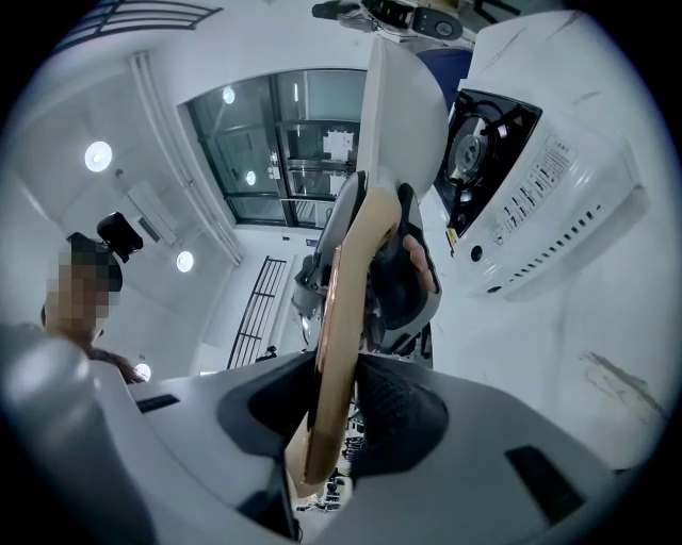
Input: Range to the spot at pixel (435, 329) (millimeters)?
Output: approx. 370 millimeters
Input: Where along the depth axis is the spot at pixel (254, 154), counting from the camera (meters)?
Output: approx. 2.633 meters
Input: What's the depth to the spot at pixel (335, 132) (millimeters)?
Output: approx. 2217 millimeters
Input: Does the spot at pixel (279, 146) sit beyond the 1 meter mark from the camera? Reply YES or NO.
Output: YES
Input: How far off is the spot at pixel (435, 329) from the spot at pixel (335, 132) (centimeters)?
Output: approx. 317.8 centimeters
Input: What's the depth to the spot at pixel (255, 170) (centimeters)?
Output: approx. 295.3 centimeters
